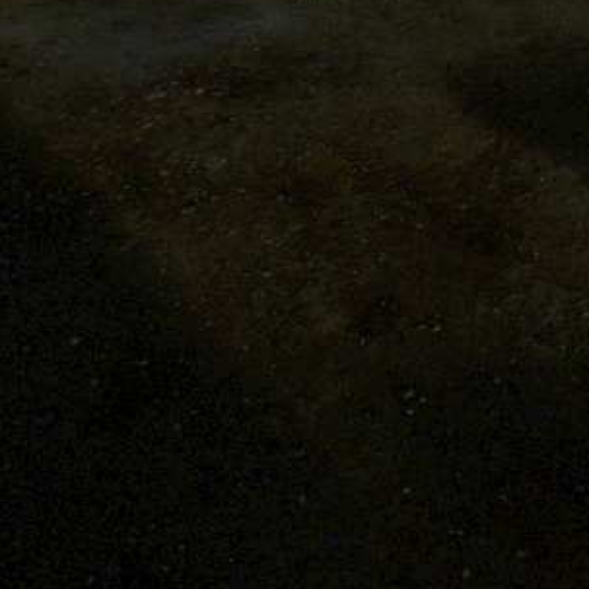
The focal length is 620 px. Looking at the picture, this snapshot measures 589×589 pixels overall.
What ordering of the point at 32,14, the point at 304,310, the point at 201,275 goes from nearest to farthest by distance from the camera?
the point at 304,310, the point at 201,275, the point at 32,14

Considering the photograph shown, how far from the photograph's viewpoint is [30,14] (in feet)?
34.1

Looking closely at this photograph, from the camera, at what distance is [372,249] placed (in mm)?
5670

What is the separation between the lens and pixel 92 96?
26.8 feet

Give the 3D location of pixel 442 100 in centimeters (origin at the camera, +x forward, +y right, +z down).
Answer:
(751, 186, -243)

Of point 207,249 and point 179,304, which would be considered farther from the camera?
point 207,249

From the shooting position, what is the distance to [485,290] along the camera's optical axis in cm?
518

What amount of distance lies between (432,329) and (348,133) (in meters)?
3.13

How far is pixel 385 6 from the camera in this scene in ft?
33.1

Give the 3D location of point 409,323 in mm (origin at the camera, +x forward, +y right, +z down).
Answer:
(5005, 956, 236)

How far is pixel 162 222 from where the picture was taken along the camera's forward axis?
618 cm

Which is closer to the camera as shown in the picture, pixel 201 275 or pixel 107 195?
pixel 201 275

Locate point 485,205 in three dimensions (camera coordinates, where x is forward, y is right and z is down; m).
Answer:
(5.98, 1.92, -0.90)

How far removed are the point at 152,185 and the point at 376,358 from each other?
3.22 meters

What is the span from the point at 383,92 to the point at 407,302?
364 centimetres

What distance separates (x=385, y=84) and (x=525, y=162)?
7.59 ft

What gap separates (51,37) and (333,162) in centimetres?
533

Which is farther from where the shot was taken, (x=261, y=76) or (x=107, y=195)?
(x=261, y=76)

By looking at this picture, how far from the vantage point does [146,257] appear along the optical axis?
5.80 meters

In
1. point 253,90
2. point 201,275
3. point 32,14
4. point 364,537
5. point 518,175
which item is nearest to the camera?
point 364,537

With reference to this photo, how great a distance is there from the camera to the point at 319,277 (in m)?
5.46

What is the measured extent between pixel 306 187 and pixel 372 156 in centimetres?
89

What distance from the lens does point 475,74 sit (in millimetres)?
8021
